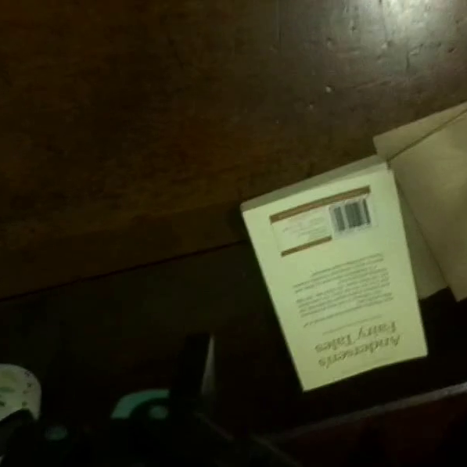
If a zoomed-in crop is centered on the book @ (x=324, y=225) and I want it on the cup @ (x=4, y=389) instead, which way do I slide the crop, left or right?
left
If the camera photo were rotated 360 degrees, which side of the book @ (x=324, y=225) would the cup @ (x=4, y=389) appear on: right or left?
left
